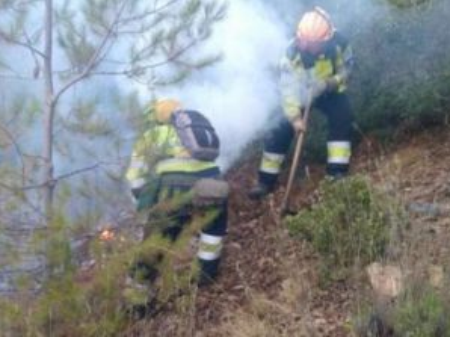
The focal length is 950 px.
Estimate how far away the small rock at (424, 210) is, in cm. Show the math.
Edge pixels: (407, 207), (441, 210)
Actual size ≈ 21.8 cm
Size in pixels = √((441 − 407)² + (210 − 207)²) = 34 px
Distance = focal length × actual size / size in pixels = 950 × 21.8 / 34 = 609.1 cm
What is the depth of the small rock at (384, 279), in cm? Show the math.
Edge pixels: (366, 274), (403, 274)
Actual size ≈ 18.6 cm
Size in pixels = 403 − 366 = 37 px
Distance = focal length × actual size / size in pixels = 950 × 18.6 / 37 = 477.6 cm
